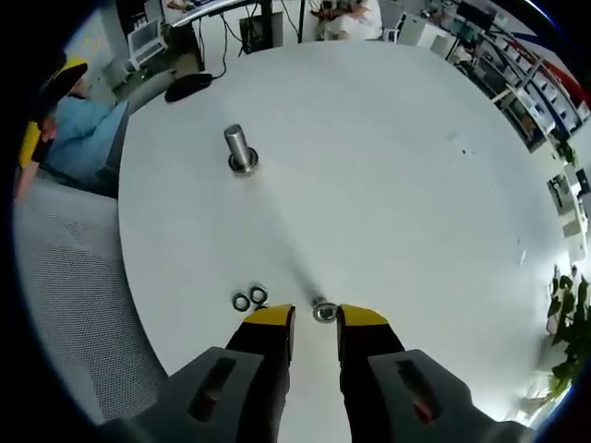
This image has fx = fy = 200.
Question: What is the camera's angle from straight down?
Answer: 18 degrees.

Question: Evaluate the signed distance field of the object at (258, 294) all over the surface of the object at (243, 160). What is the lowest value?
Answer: 13 cm.

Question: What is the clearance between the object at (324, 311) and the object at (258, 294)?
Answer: 4 cm.

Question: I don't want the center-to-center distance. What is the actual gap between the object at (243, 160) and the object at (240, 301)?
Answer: 13 cm.

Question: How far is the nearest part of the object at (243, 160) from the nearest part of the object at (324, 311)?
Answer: 16 cm.

